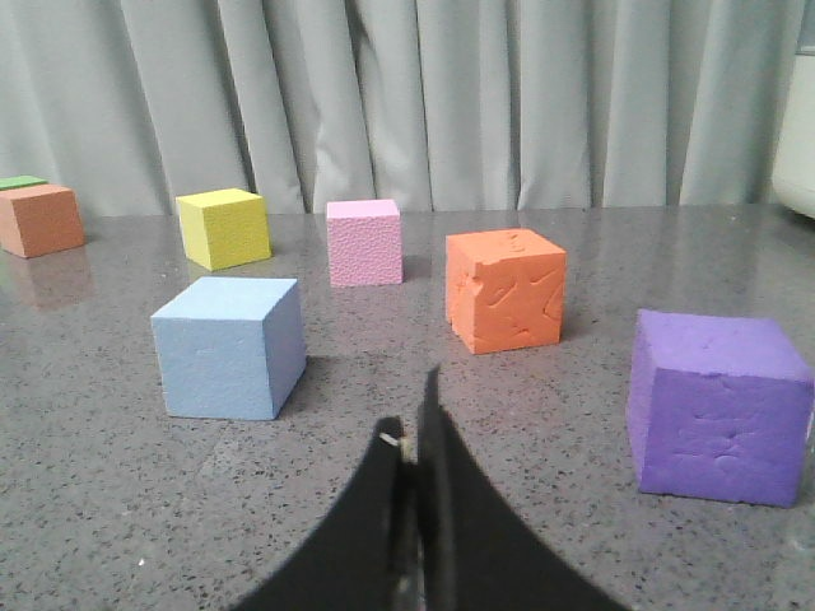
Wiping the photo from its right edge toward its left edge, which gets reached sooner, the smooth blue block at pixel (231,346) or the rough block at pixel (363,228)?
the rough block
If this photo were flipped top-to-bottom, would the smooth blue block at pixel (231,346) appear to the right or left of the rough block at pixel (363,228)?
left
